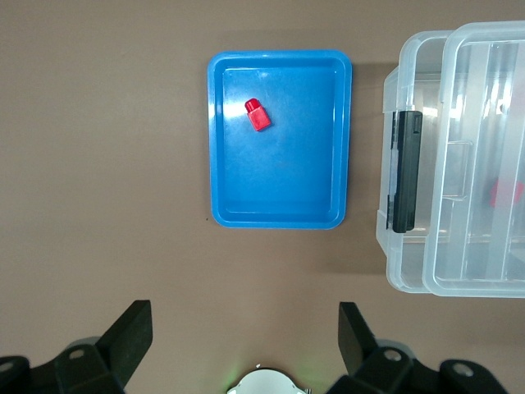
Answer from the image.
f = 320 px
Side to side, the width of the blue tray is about twenty-seven centimetres.
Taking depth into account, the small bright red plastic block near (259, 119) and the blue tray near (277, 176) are twelve centimetres apart.
